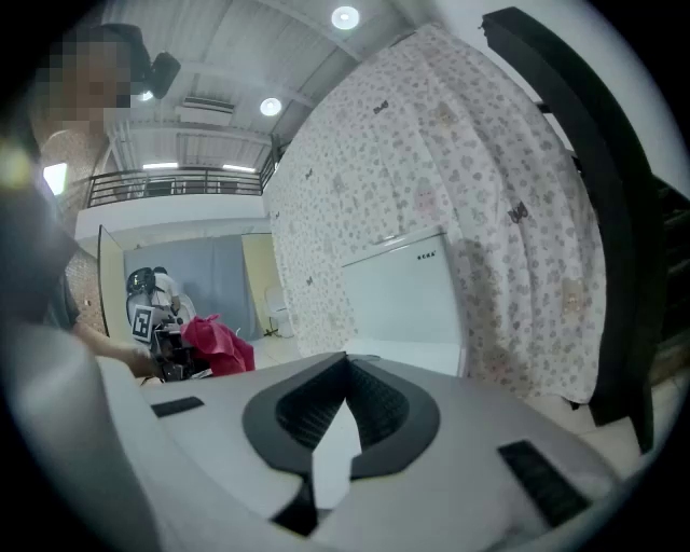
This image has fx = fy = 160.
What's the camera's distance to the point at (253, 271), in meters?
I'd say 2.569 meters.
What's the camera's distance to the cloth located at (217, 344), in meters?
I'd say 0.216 meters.
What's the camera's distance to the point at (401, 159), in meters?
I'd say 0.578 meters.
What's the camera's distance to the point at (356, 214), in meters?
I'd say 0.778 meters.
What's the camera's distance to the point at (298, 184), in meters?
I'd say 1.093 meters.
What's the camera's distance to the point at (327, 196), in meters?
I'd say 0.901 meters.
